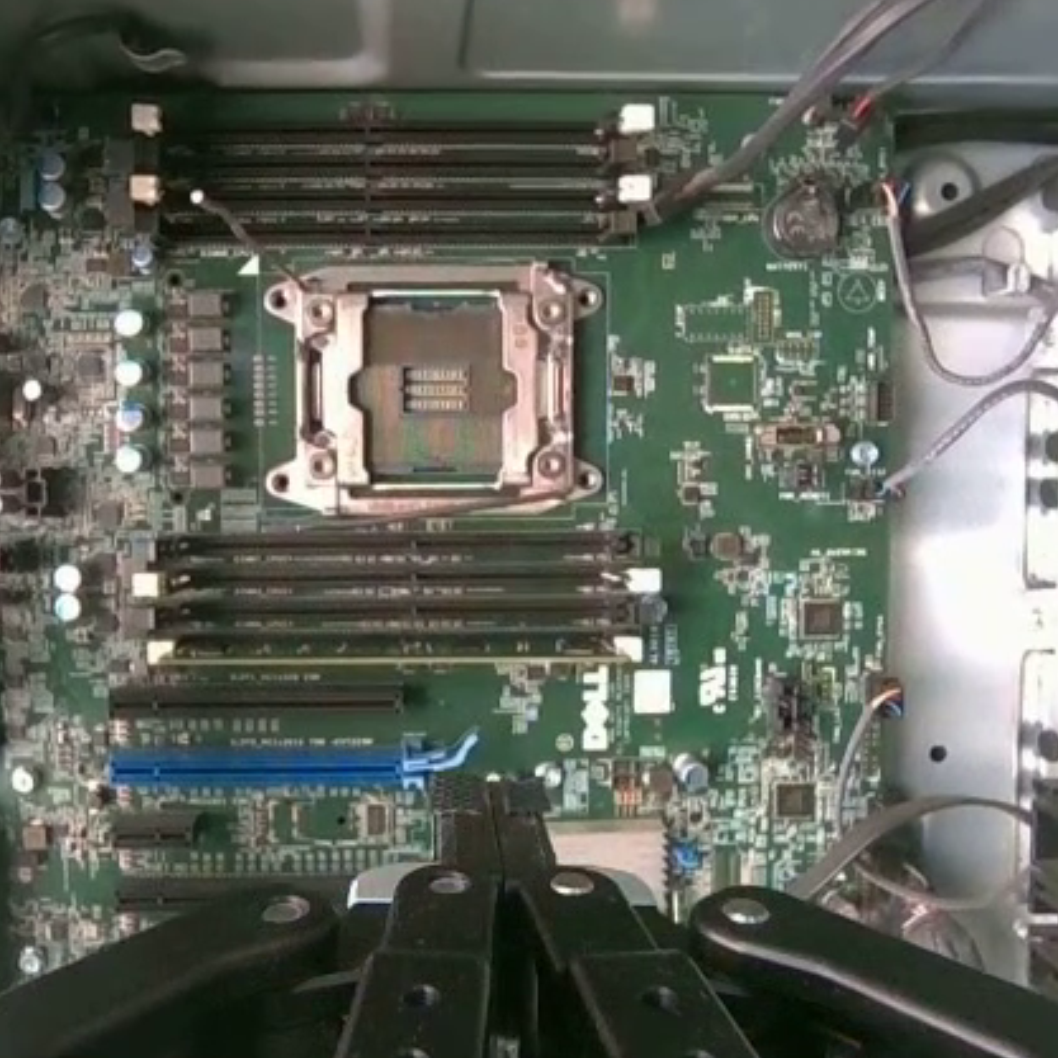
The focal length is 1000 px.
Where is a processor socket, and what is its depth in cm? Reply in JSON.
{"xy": [437, 371], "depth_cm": 30.9}
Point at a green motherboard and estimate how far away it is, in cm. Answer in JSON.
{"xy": [414, 473], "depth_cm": 31.0}
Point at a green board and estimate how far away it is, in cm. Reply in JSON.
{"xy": [729, 359], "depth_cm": 31.3}
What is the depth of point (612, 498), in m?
0.315
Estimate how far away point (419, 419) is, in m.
0.310
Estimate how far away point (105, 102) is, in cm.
30.7
